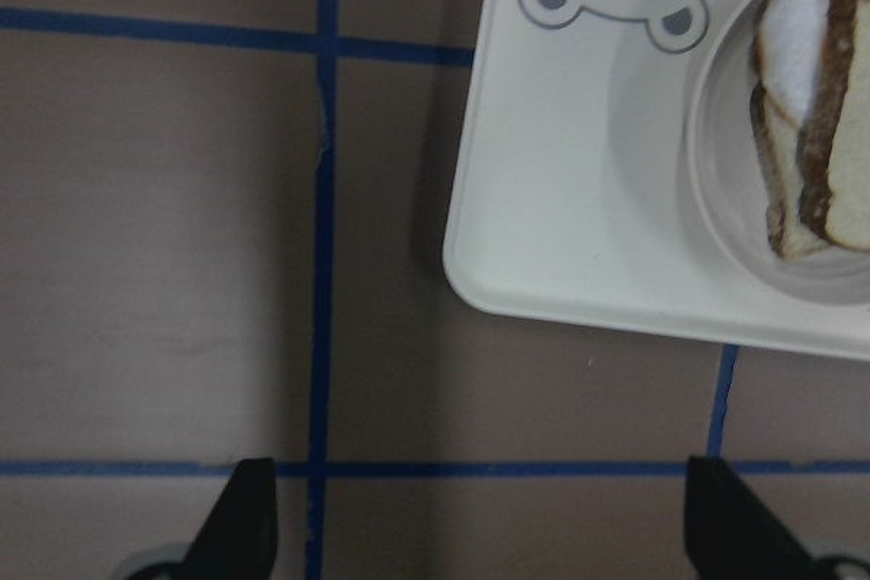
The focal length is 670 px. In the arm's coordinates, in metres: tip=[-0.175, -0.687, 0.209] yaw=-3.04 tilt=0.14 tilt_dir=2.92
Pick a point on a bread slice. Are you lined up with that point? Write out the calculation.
Bread slice: pixel (843, 133)
Where the gripper would land: (395, 280)
Offset right in the image ≈ 0.218 m
Offset up in the image ≈ 0.075 m
Image right, in the arm's axes = (cos(yaw), sin(yaw)) = (cos(-3.04), sin(-3.04)) = (-0.995, -0.101)
Image up, in the arm's axes = (-sin(yaw), cos(yaw)) = (0.101, -0.995)
Move = offset right · image right + offset up · image up = 0.218 · (-0.995, -0.101) + 0.075 · (0.101, -0.995) = (-0.209, -0.097) m
Target = tip + move = (-0.175, -0.687) + (-0.209, -0.097) = (-0.384, -0.784) m
Distance to move = √((-0.209)² + (-0.097)²) = 0.230 m
Lined up (within 0.02 m)? 0.230 ≥ 0.02, so no
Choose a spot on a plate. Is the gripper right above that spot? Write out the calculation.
Plate: pixel (835, 275)
Where the gripper would land: (395, 280)
Offset right in the image ≈ 0.258 m
Offset up in the image ≈ -0.008 m
Image right, in the arm's axes = (cos(yaw), sin(yaw)) = (cos(-3.04), sin(-3.04)) = (-0.995, -0.101)
Image up, in the arm's axes = (-sin(yaw), cos(yaw)) = (0.101, -0.995)
Move = offset right · image right + offset up · image up = 0.258 · (-0.995, -0.101) + (-0.008) · (0.101, -0.995) = (-0.258, -0.018) m
Target = tip + move = (-0.175, -0.687) + (-0.258, -0.018) = (-0.433, -0.705) m
Distance to move = √((-0.258)² + (-0.018)²) = 0.259 m
Lined up (within 0.02 m)? 0.259 ≥ 0.02, so no
